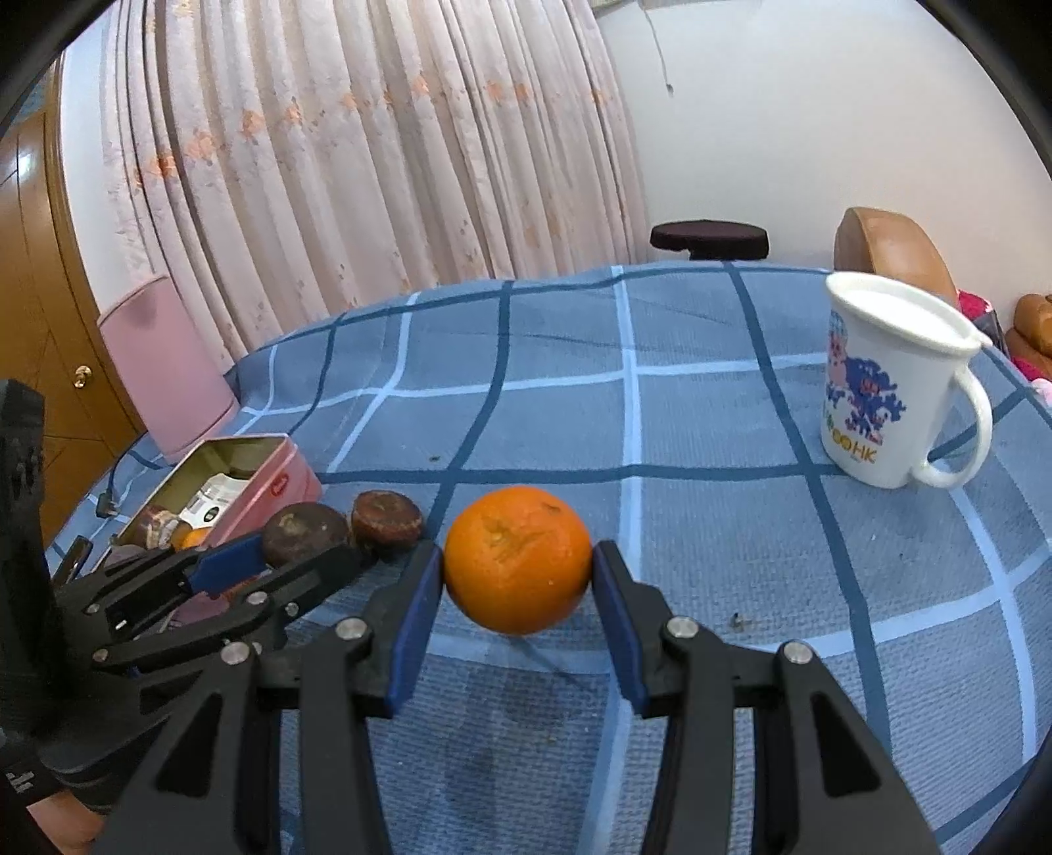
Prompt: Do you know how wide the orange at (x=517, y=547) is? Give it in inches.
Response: 1.6

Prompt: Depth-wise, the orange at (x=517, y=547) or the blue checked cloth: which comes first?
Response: orange

